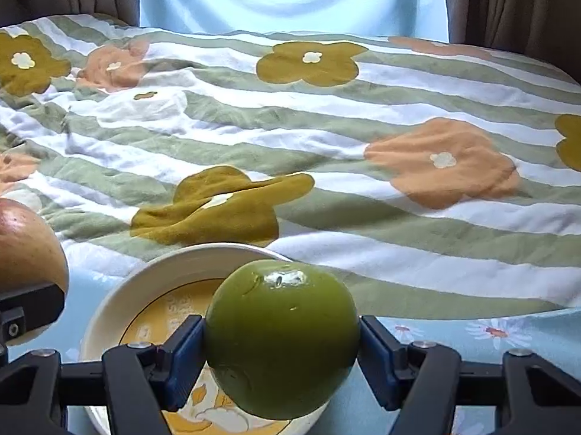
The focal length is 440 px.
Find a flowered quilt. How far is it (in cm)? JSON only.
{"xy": [451, 180], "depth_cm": 71.0}
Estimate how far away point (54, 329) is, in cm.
36.3
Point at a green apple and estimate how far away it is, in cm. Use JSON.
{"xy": [283, 330], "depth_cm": 11.6}
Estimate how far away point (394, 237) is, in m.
0.644
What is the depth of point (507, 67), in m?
1.002
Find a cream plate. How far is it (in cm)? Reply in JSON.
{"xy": [175, 286], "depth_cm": 37.4}
